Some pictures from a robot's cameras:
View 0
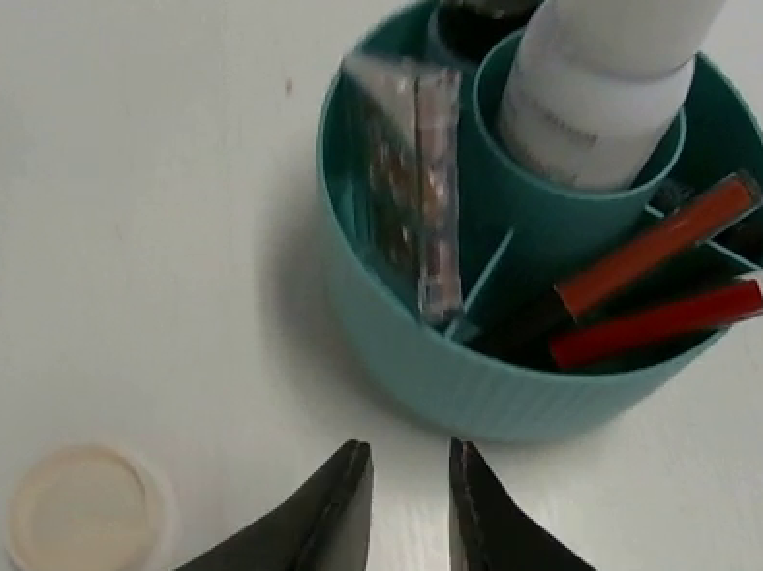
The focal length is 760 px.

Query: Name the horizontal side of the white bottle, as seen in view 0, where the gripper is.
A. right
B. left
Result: B
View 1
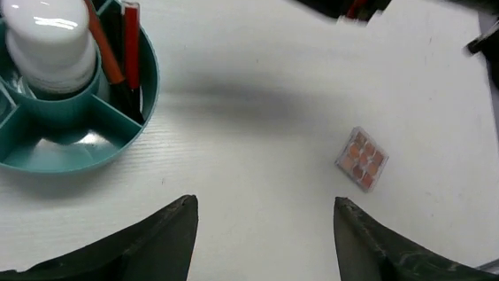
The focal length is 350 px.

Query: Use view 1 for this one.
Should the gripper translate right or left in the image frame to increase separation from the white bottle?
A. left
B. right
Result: B
